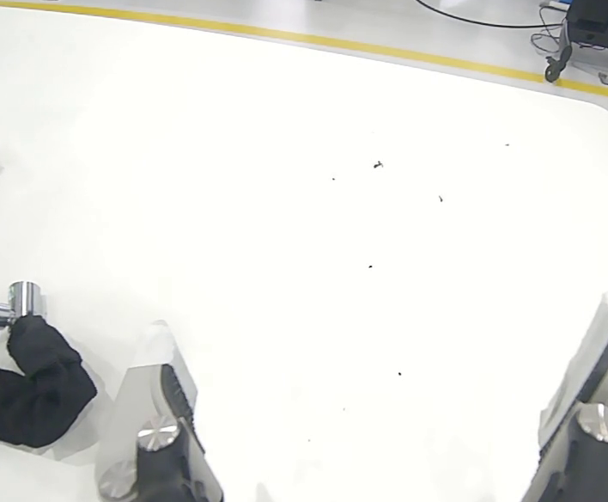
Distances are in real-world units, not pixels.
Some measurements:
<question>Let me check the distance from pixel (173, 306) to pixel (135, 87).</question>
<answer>30.0 cm.</answer>
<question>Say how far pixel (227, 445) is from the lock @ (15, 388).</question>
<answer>12.6 cm.</answer>
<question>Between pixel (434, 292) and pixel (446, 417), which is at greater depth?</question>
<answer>Pixel (434, 292).</answer>
